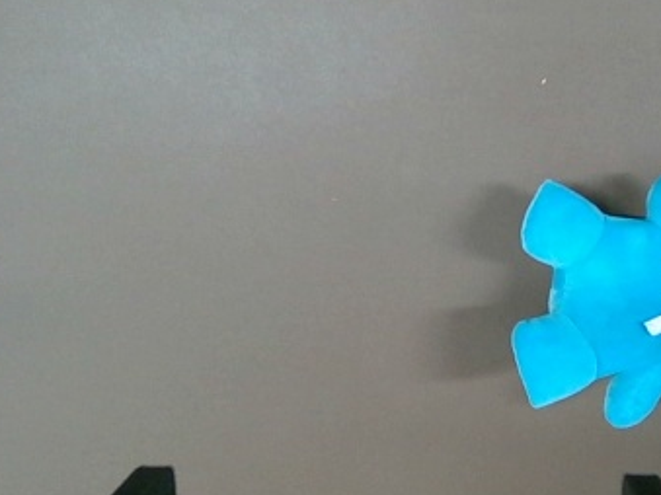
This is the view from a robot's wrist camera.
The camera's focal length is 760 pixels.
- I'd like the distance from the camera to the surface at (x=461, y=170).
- 52.8 cm
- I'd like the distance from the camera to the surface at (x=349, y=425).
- 58.3 cm
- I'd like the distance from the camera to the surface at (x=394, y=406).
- 57.3 cm
